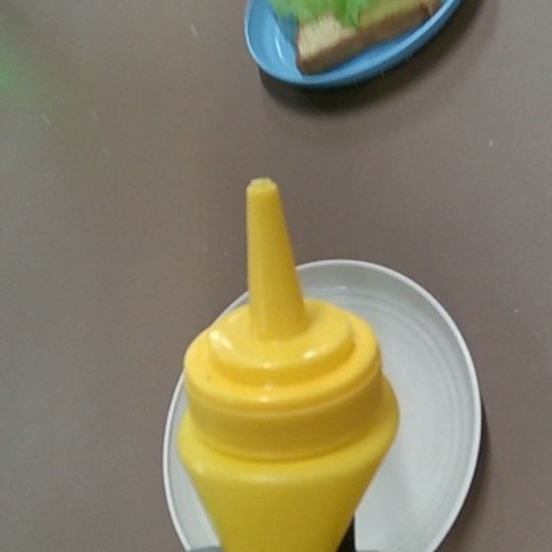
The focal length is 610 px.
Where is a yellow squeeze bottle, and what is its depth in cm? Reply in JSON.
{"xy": [289, 423], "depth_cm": 10.7}
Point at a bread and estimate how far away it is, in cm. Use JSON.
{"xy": [328, 43], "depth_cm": 45.8}
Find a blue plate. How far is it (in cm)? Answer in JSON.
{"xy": [268, 35], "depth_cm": 49.3}
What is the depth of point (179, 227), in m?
0.483
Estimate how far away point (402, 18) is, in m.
0.437
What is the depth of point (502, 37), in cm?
41.4
